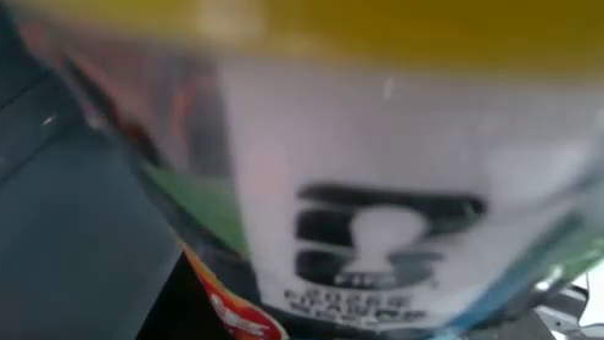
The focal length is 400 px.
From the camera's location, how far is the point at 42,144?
33.0 centimetres

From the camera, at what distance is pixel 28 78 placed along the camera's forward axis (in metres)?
0.297

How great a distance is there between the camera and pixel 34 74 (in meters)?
0.300

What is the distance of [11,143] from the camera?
0.304 metres

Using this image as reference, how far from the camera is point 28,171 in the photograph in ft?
1.055

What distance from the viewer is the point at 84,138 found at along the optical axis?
0.349 meters
